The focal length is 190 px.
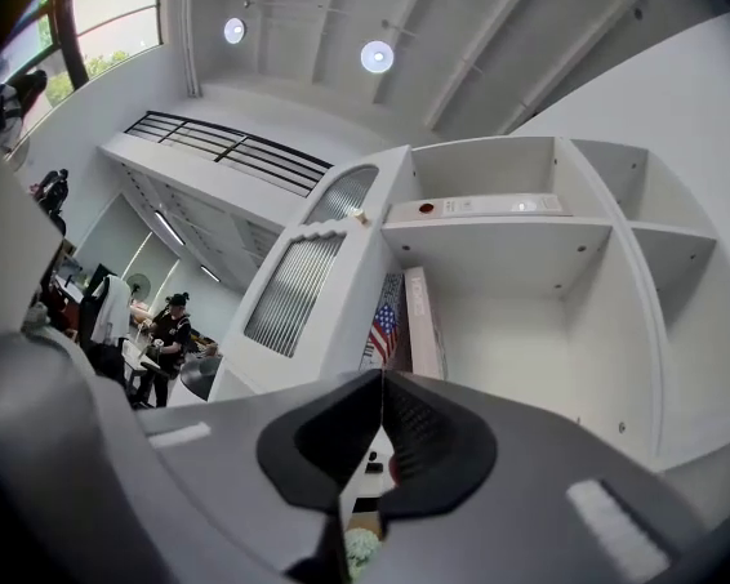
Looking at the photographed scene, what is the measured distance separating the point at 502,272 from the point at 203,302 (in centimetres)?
693.9

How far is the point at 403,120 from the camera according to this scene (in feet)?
8.753

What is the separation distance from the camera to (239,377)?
1.082 ft

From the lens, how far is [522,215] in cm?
22.2

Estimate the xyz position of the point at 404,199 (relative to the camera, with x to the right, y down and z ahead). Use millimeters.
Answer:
(91, -221, 426)

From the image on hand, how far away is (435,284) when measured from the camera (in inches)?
17.58

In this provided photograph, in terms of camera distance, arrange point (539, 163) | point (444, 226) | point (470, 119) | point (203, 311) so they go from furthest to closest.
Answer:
point (203, 311), point (470, 119), point (539, 163), point (444, 226)

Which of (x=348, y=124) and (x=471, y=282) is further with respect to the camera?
(x=348, y=124)

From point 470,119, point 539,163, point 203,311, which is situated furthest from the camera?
point 203,311

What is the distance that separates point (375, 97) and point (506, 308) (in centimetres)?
389.2

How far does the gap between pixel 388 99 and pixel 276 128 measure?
77.03 inches

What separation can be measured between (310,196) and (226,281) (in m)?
6.171

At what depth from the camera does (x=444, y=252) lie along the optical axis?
340mm

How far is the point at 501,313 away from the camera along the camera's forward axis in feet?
1.280

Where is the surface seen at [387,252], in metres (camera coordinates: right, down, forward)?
(0.043, -0.077, 0.366)

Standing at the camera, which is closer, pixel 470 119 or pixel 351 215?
pixel 351 215

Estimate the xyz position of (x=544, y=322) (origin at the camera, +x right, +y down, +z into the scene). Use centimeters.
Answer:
(39.5, 7.7, 32.9)

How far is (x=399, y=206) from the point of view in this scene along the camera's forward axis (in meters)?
0.354

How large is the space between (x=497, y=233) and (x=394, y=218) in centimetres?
18.3

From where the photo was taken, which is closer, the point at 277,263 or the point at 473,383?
the point at 473,383

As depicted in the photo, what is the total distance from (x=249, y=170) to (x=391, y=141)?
2511 millimetres

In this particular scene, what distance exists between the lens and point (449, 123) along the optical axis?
260.0 cm

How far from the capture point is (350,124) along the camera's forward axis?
2.757m
